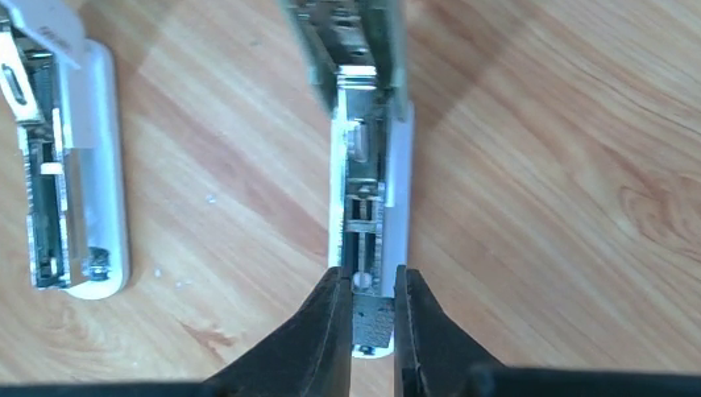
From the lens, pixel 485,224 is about 22 cm away.
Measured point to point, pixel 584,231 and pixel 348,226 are 9 cm apart.
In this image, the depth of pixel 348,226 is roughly 20 cm.
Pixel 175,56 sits 23 cm from the camera.
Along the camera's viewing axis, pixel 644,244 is 21 cm out.
